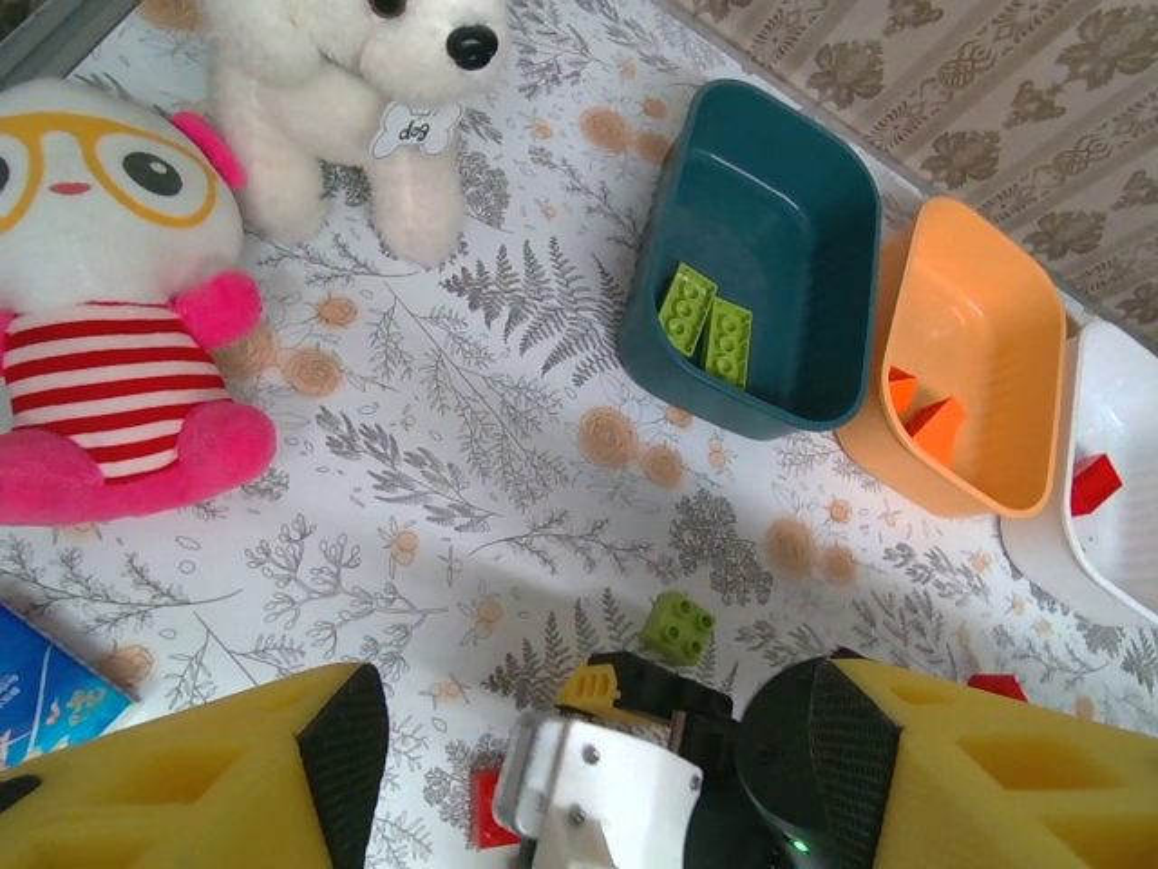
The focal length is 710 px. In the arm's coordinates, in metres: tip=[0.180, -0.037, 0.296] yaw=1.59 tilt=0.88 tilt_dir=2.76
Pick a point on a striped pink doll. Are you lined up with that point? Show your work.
Striped pink doll: pixel (109, 310)
Spot straight below the gripper: (345, 688)
Offset right in the image ≈ -0.115 m
Offset up in the image ≈ 0.145 m
Image right, in the arm's axes = (cos(yaw), sin(yaw)) = (cos(1.59), sin(1.59)) = (-0.019, 1.000)
Image up, in the arm's axes = (-sin(yaw), cos(yaw)) = (-1.000, -0.019)
Move = offset right · image right + offset up · image up = -0.115 · (-0.019, 1.000) + 0.145 · (-1.000, -0.019) = (-0.143, -0.118) m
New position = tip + move = (0.180, -0.037) + (-0.143, -0.118) = (0.037, -0.155) m
Length of the move = √((-0.143)² + (-0.118)²) = 0.185 m
Lined up (within 0.02 m)? 0.185 ≥ 0.02, so no
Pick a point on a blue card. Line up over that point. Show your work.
Blue card: pixel (44, 688)
Spot straight below the gripper: (345, 688)
Offset right in the image ≈ -0.117 m
Offset up in the image ≈ 0.001 m
Image right, in the arm's axes = (cos(yaw), sin(yaw)) = (cos(1.59), sin(1.59)) = (-0.019, 1.000)
Image up, in the arm's axes = (-sin(yaw), cos(yaw)) = (-1.000, -0.019)
Move = offset right · image right + offset up · image up = -0.117 · (-0.019, 1.000) + 0.001 · (-1.000, -0.019) = (0.001, -0.117) m
New position = tip + move = (0.180, -0.037) + (0.001, -0.117) = (0.181, -0.154) m
Length of the move = √(0.001² + (-0.117)²) = 0.117 m
Lined up before moving (within 0.02 m)? 0.117 ≥ 0.02, so no
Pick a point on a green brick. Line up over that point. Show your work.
Green brick: pixel (679, 623)
Spot straight below the gripper: (345, 688)
Offset right in the image ≈ 0.177 m
Offset up in the image ≈ 0.033 m
Image right, in the arm's axes = (cos(yaw), sin(yaw)) = (cos(1.59), sin(1.59)) = (-0.019, 1.000)
Image up, in the arm's axes = (-sin(yaw), cos(yaw)) = (-1.000, -0.019)
Move = offset right · image right + offset up · image up = 0.177 · (-0.019, 1.000) + 0.033 · (-1.000, -0.019) = (-0.036, 0.176) m
New position = tip + move = (0.180, -0.037) + (-0.036, 0.176) = (0.144, 0.139) m
Length of the move = √((-0.036)² + 0.176²) = 0.180 m
Lined up before moving (within 0.02 m)? 0.180 ≥ 0.02, so no
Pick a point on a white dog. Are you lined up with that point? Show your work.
White dog: pixel (362, 91)
Spot straight below the gripper: (345, 688)
Offset right in the image ≈ -0.031 m, after correcting for the viewing angle (in raw pixels, the point is right of the landing spot)
Offset up in the image ≈ 0.249 m
Image right, in the arm's axes = (cos(yaw), sin(yaw)) = (cos(1.59), sin(1.59)) = (-0.019, 1.000)
Image up, in the arm's axes = (-sin(yaw), cos(yaw)) = (-1.000, -0.019)
Move = offset right · image right + offset up · image up = -0.031 · (-0.019, 1.000) + 0.249 · (-1.000, -0.019) = (-0.248, -0.036) m
New position = tip + move = (0.180, -0.037) + (-0.248, -0.036) = (-0.068, -0.073) m
Length of the move = √((-0.248)² + (-0.036)²) = 0.251 m
Lined up (within 0.02 m)? 0.251 ≥ 0.02, so no
